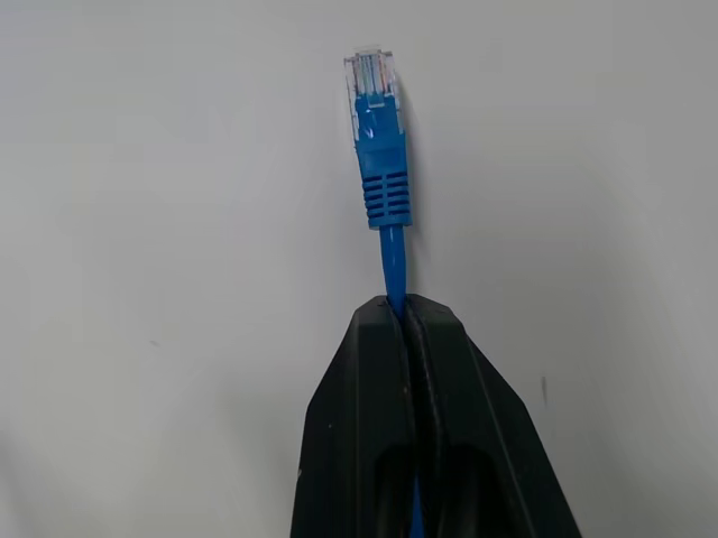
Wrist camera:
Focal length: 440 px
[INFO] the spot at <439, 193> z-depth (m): 0.114
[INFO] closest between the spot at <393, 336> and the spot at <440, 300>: spot at <393, 336>
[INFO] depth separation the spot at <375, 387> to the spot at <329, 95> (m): 0.052
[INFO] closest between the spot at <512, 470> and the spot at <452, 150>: spot at <512, 470>
